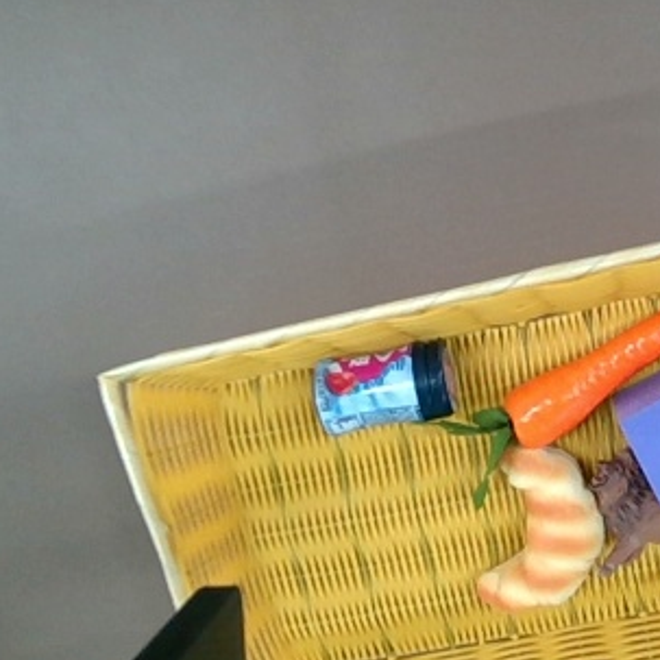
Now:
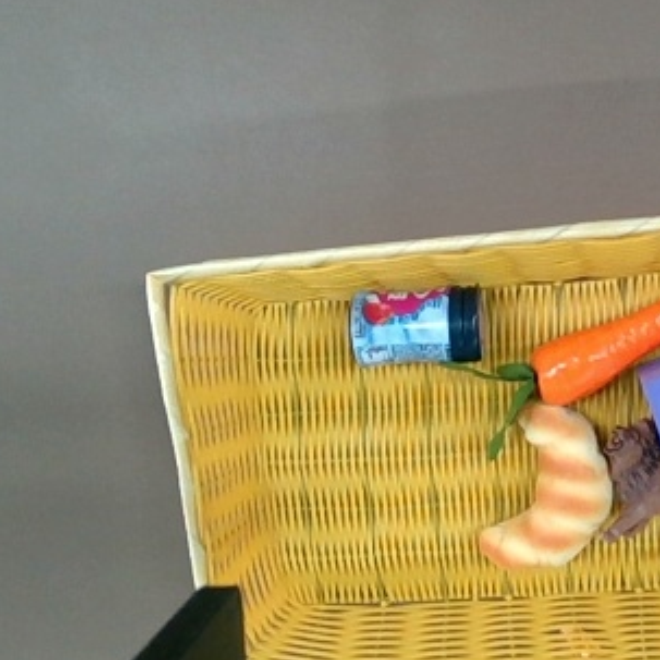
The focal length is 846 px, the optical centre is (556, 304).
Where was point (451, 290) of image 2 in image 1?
[414, 348]
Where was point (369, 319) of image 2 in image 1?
[333, 390]
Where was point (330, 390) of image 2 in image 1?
[306, 458]
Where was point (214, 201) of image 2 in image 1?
[160, 283]
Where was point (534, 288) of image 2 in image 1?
[499, 331]
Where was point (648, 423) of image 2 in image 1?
[630, 454]
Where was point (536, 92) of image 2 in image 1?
[474, 132]
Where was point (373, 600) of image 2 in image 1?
[380, 656]
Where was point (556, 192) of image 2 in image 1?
[508, 231]
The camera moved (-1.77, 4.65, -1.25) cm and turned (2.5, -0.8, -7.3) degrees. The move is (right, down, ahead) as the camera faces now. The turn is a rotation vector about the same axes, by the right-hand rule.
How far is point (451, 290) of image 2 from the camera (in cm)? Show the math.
In image 1: (414, 348)
Lens distortion: small
Corrected for the turn = (414, 348) rotated by (-2.5, 0.8, 7.3) degrees = (419, 367)
Shift in y = 367 − 290 = 77 px
Pixels from centre = 367 − 304 = 63 px
Depth = (focal length × move down − pixels from centre × move ahead) ÷ shift = (846 × 4.65 − 63 × (-1.25)) ÷ 77 = (3933.9 − (-78.75)) ÷ 77 = 4012.65 ÷ 77 = 52.1 cm
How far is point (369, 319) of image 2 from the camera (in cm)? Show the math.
In image 1: (333, 390)
Lens distortion: small
Corrected for the turn = (333, 390) rotated by (-2.5, 0.8, 7.3) degrees = (333, 399)
Shift in y = 399 − 319 = 80 px
Pixels from centre = 399 − 304 = 95 px
Depth = (focal length × move down − pixels from centre × move ahead) ÷ shift = (846 × 4.65 − 95 × (-1.25)) ÷ 80 = (3933.9 − (-118.75)) ÷ 80 = 4052.65 ÷ 80 = 50.7 cm
